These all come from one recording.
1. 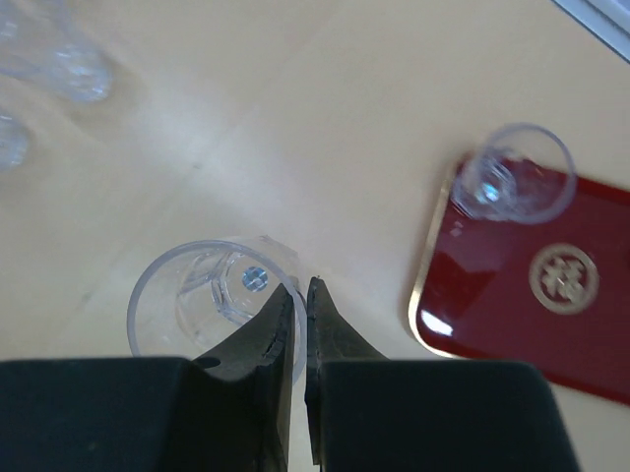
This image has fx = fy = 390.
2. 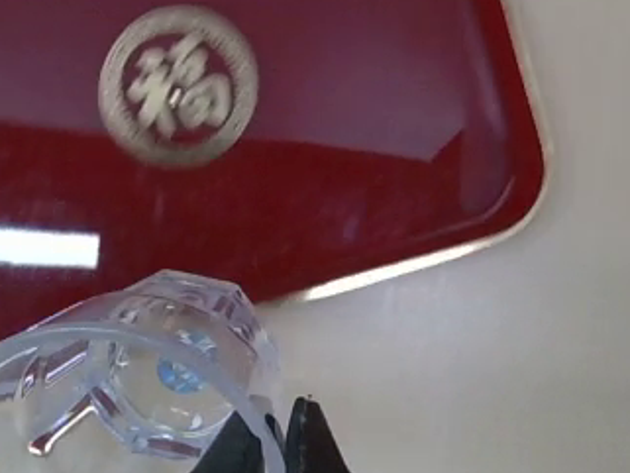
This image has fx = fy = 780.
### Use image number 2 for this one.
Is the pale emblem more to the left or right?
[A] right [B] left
[B] left

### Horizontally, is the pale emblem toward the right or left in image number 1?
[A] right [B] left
[A] right

